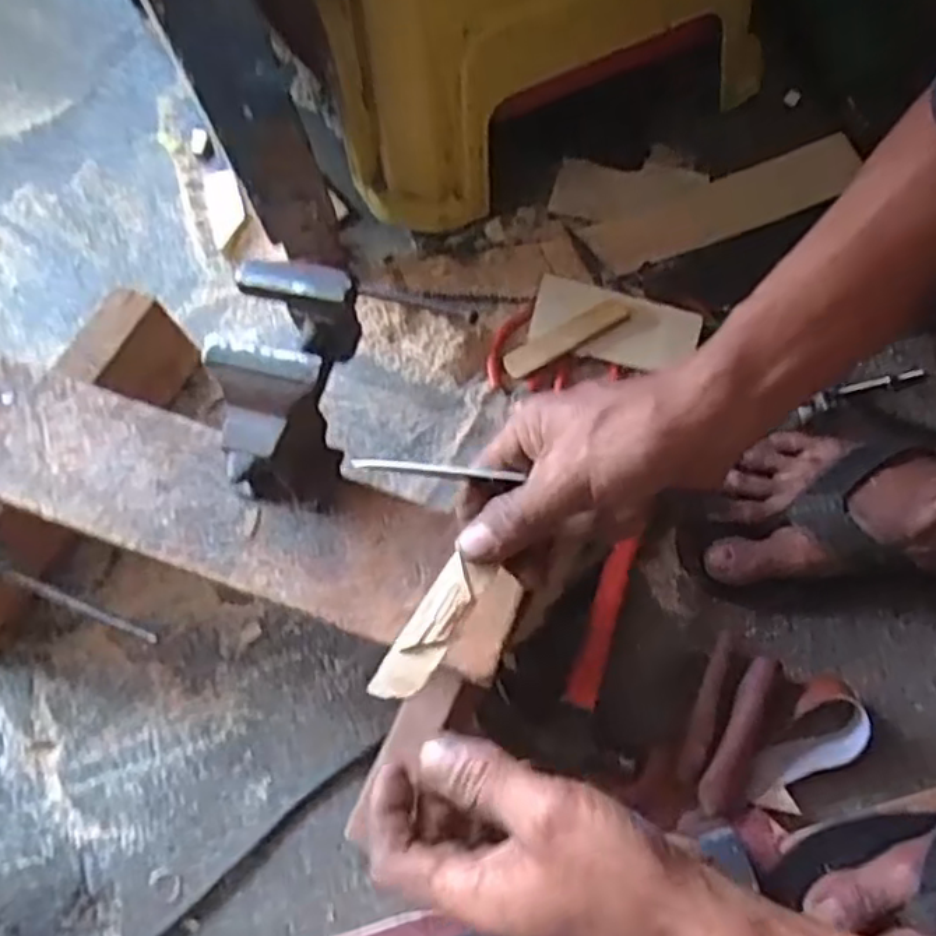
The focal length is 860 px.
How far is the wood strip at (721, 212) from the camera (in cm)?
70.0
